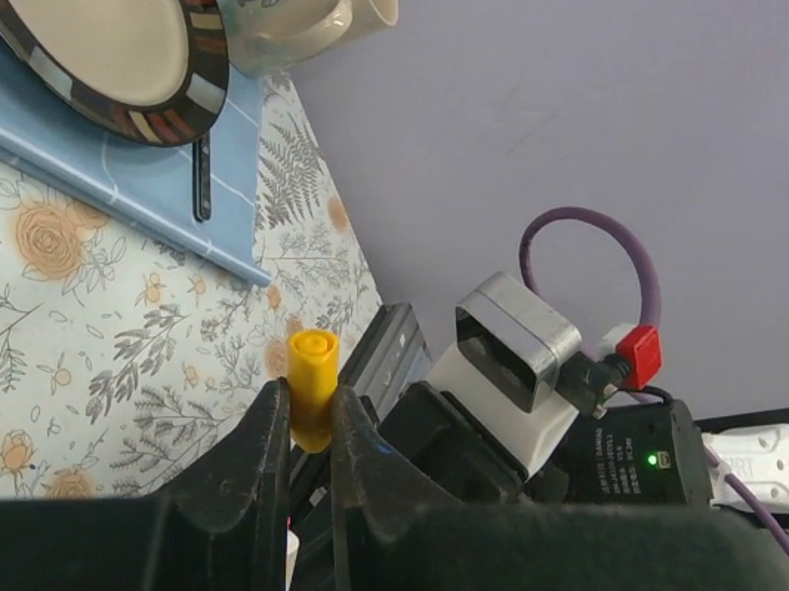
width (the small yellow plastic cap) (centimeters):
1.0
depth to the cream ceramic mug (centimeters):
45.7
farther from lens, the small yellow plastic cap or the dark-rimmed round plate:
dark-rimmed round plate
